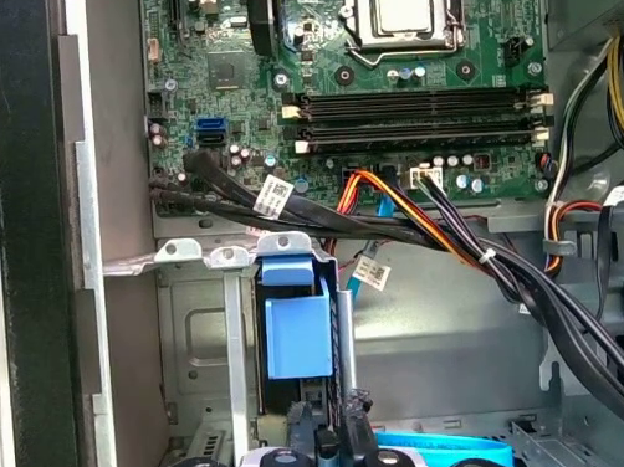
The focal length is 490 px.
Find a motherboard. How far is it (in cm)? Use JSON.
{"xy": [313, 54], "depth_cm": 30.0}
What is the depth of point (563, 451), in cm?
29.1
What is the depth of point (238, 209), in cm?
24.1
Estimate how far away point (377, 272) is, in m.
0.262
